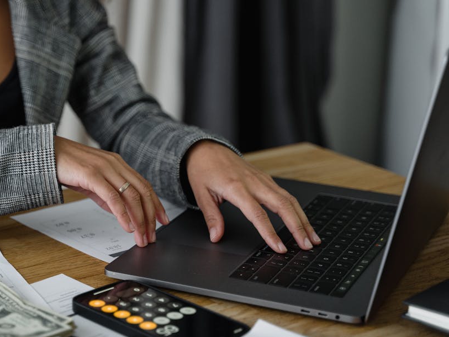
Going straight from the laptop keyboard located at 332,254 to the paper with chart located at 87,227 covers 26.5 centimeters.
